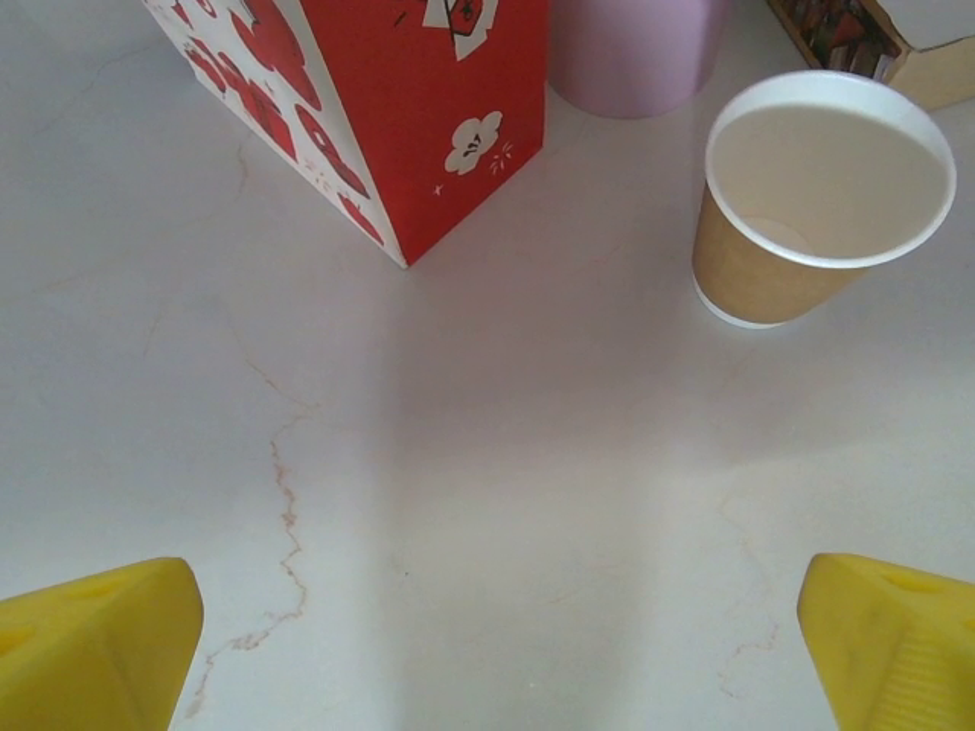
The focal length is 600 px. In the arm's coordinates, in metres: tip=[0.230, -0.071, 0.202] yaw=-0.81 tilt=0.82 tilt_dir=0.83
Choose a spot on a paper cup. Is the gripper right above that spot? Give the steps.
Paper cup: pixel (831, 174)
Going straight down, the gripper lands at: (529, 591)
Error right in the picture ~ 0.138 m
Error up in the picture ~ 0.168 m
Picture right, in the arm's axes = (cos(yaw), sin(yaw)) = (cos(-0.81), sin(-0.81)) = (0.689, -0.724)
Picture up, in the arm's axes = (-sin(yaw), cos(yaw)) = (0.724, 0.689)
Move = error right * picture right + error up * picture up = 0.138 * (0.689, -0.724) + 0.168 * (0.724, 0.689) = (0.217, 0.016) m
New position = tip + move = (0.230, -0.071) + (0.217, 0.016) = (0.447, -0.055) m
Distance to move = sqrt(0.217**2 + 0.016**2) = 0.218 m
Lined up (within 0.02 m)? 0.218 >= 0.02, so no
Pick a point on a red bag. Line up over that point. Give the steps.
Red bag: pixel (404, 105)
Going straight down, the gripper lands at: (529, 591)
Error right in the picture ~ -0.040 m
Error up in the picture ~ 0.178 m
Picture right, in the arm's axes = (cos(yaw), sin(yaw)) = (cos(-0.81), sin(-0.81)) = (0.689, -0.724)
Picture up, in the arm's axes = (-sin(yaw), cos(yaw)) = (0.724, 0.689)
Move = error right * picture right + error up * picture up = -0.040 * (0.689, -0.724) + 0.178 * (0.724, 0.689) = (0.101, 0.152) m
New position = tip + move = (0.230, -0.071) + (0.101, 0.152) = (0.331, 0.081) m
Distance to move = sqrt(0.101**2 + 0.152**2) = 0.182 m
Lined up already (within 0.02 m)? 0.182 >= 0.02, so no
